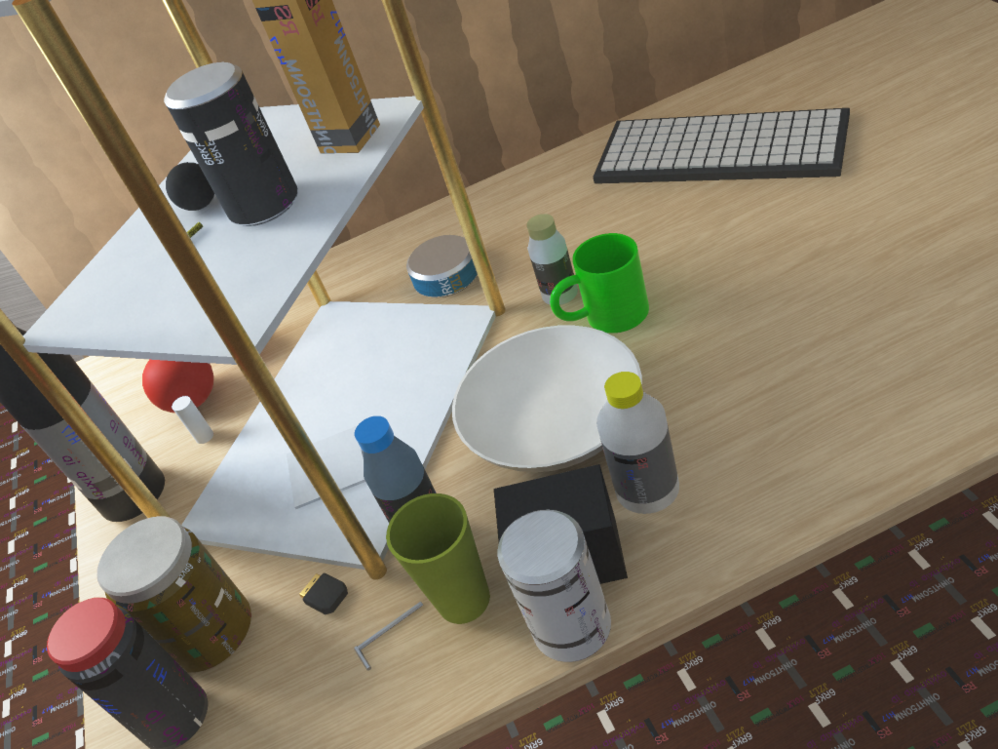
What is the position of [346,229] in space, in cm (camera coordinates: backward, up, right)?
(-138.7, 21.2, -22.3)

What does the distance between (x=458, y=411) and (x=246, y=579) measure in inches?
10.24

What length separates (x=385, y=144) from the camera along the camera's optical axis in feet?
2.820

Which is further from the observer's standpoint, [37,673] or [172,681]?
[37,673]

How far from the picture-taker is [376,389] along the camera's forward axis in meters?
1.043

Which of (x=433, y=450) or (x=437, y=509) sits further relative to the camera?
(x=433, y=450)

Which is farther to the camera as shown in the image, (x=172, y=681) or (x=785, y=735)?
(x=785, y=735)

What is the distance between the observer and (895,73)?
1.231 metres

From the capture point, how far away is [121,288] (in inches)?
31.55

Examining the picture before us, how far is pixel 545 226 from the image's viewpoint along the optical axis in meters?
1.015

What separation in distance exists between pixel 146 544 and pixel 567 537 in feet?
1.179

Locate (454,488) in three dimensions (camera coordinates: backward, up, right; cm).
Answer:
(-92.4, -11.1, -4.3)

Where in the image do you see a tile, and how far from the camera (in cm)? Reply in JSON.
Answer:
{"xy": [338, 462], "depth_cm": 97.2}

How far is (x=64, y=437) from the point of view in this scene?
3.022 ft

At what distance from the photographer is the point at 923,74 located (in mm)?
1213

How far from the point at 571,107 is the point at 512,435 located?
2.133 feet

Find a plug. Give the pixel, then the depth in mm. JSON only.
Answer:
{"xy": [324, 593], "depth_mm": 860}

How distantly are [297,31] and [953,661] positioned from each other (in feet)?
4.413

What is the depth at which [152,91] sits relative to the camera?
117.6 cm
